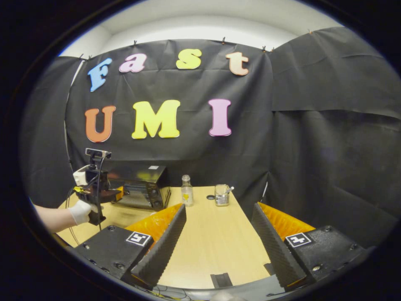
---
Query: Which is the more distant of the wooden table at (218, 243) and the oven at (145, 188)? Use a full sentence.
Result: Of the two, the wooden table at (218, 243) and the oven at (145, 188), the farther is the oven.
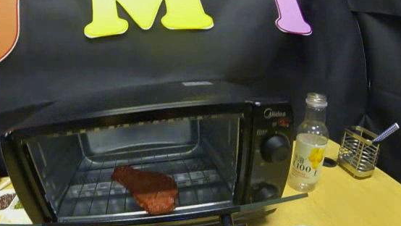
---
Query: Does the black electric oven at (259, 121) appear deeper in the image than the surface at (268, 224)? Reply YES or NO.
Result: NO
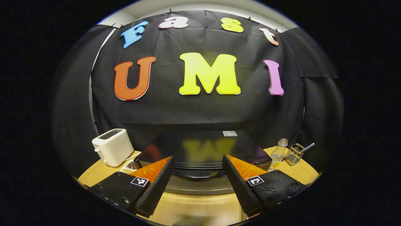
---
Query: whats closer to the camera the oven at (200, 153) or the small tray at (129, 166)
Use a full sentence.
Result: The nearer to the camera, of the oven at (200, 153) and the small tray at (129, 166), is the oven.
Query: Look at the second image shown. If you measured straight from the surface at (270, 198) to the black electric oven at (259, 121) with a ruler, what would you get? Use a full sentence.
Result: The estimated distance from the black electric oven at (259, 121) to the surface at (270, 198) is 111 millimetres.
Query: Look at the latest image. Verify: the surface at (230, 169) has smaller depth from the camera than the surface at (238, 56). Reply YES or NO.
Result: YES
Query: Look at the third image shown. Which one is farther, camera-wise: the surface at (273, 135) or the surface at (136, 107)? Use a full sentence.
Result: Out of the surface at (273, 135) and the surface at (136, 107), the one further from the camera is the surface at (273, 135).
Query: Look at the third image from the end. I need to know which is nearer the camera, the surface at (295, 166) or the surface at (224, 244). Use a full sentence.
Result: Depth-wise, of the surface at (295, 166) and the surface at (224, 244), the nearer is the surface at (224, 244).
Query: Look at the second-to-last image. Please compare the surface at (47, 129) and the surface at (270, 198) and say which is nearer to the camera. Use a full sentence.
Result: Of the surface at (270, 198) and the surface at (47, 129), the one nearer the lens is the surface at (47, 129).
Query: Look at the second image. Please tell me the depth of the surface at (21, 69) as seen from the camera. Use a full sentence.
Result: The surface at (21, 69) sits 460 millimetres from the camera.
